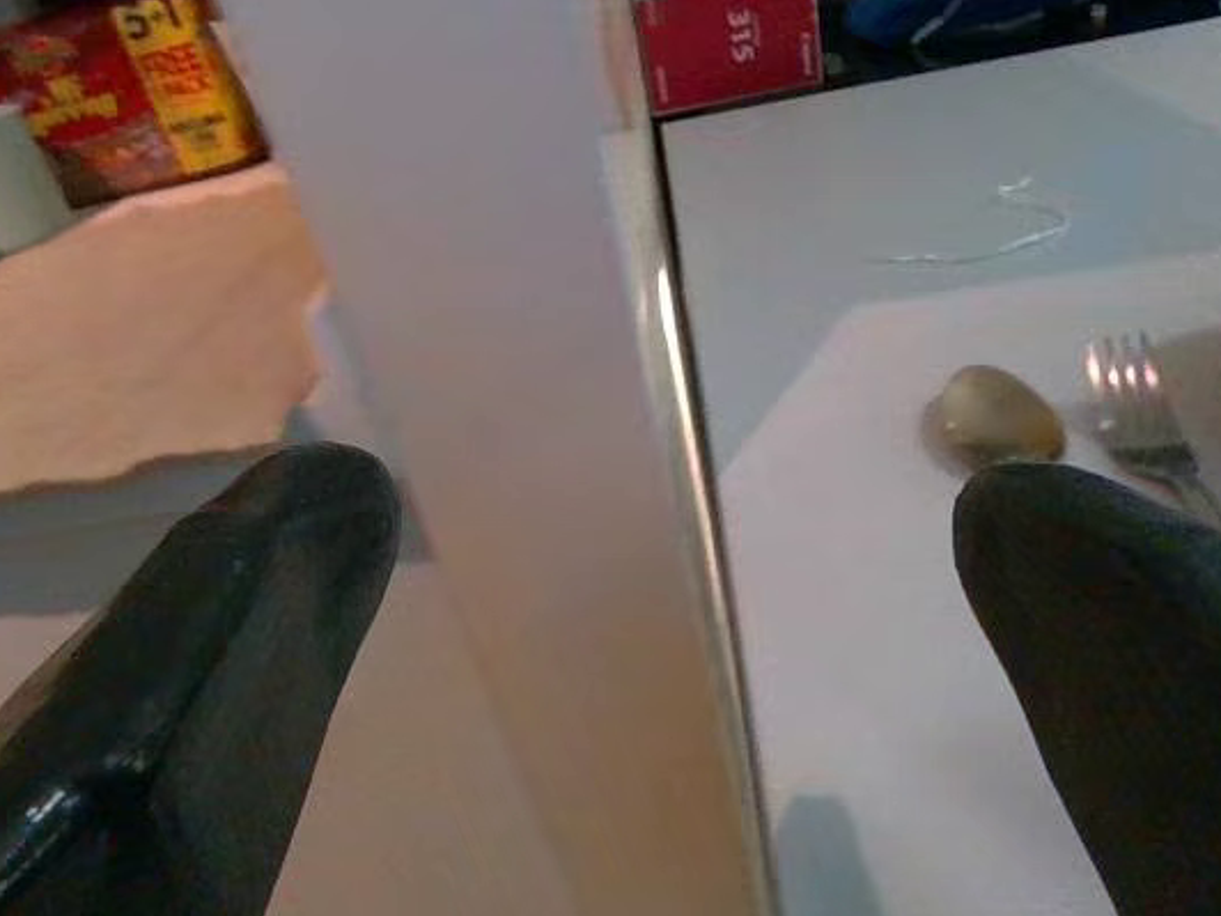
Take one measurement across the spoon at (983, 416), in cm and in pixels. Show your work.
Actual span: about 4.2 cm
Edge pixels: (922, 425), (1052, 407)
Span in pixels = sqrt((1052 - 922)^2 + (425 - 407)^2) = 131 px
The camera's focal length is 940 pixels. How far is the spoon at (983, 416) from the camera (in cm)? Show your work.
Depth = focal length * actual span / span in pixels = 940 * 4.2 / 131 = 30.1 cm
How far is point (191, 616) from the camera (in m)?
0.065
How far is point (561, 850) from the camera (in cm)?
41.3
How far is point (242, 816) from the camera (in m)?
0.067
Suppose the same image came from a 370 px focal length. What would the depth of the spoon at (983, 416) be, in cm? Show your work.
Depth = focal length * actual span / span in pixels = 370 * 4.2 / 131 = 11.9 cm
